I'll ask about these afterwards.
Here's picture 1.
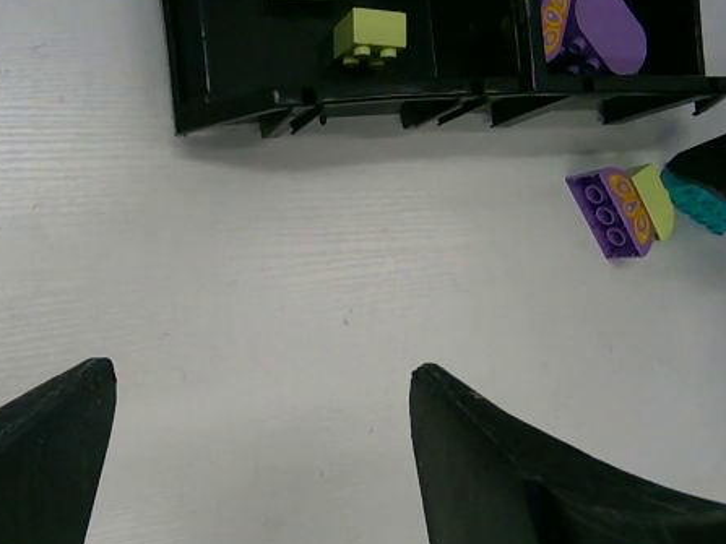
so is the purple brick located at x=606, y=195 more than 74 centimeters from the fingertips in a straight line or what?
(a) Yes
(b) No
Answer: b
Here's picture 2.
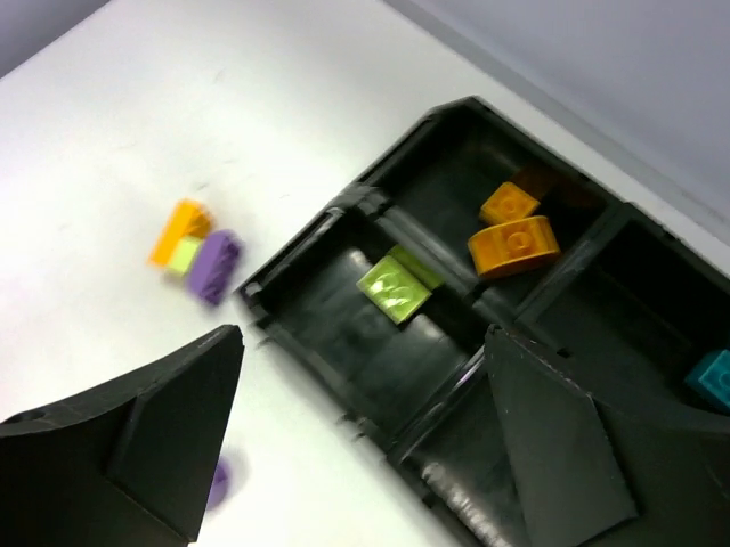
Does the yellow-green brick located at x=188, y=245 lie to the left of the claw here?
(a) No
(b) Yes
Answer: b
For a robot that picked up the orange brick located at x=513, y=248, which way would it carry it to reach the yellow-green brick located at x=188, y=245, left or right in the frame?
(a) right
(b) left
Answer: b
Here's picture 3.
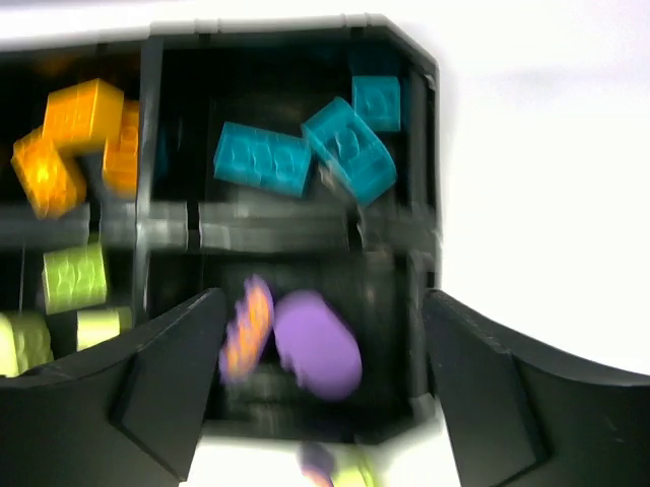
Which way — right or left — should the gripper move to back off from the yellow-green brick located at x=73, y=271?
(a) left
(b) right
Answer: b
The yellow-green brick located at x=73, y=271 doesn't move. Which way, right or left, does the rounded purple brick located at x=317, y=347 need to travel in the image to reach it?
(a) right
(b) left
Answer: b
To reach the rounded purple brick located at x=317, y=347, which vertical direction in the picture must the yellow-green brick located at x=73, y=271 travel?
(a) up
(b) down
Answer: b
